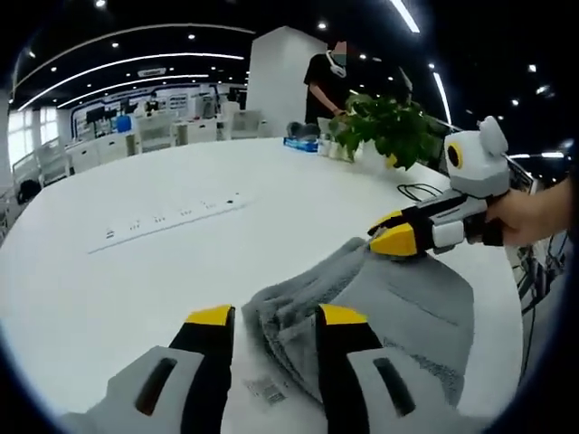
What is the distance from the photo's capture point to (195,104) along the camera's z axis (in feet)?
8.455

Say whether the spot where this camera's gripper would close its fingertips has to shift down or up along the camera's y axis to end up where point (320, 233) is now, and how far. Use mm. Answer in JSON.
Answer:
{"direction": "up", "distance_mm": 31}

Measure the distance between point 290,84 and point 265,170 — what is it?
2.766 meters

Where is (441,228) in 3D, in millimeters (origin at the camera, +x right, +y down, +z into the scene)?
(142, 7, 130)

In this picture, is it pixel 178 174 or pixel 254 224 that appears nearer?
pixel 254 224

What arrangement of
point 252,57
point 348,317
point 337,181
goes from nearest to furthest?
1. point 348,317
2. point 337,181
3. point 252,57

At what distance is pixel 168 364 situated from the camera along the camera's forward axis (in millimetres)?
45

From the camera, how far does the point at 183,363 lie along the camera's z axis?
4.6 cm

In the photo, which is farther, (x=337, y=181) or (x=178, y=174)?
(x=337, y=181)

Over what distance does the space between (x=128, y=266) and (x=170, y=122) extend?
2.465 metres

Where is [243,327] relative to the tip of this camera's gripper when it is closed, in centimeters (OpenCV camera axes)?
(-3.0, 3.7, 1.2)

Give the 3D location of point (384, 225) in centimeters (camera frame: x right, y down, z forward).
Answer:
(11.6, 0.6, 20.3)

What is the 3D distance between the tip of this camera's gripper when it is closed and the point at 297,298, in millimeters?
17

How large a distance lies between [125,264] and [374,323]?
0.848ft

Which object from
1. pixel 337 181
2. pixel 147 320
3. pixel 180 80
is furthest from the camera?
pixel 180 80

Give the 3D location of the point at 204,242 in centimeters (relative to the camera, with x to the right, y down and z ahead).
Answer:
(-9.7, 2.8, 22.0)

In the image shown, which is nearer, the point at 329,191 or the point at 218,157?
the point at 329,191

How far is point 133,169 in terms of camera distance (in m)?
0.430

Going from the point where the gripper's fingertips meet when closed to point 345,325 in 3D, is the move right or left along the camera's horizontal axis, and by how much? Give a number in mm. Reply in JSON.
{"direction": "right", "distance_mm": 33}

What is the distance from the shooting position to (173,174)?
15.77 inches

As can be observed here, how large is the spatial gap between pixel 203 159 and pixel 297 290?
1.691 ft

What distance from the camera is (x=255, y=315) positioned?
0.140m

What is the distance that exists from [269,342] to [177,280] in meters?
0.110

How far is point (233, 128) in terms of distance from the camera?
2370 millimetres

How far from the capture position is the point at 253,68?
2847mm

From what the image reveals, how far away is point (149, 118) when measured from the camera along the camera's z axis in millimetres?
1708

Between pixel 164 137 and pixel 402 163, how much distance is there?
2.446m
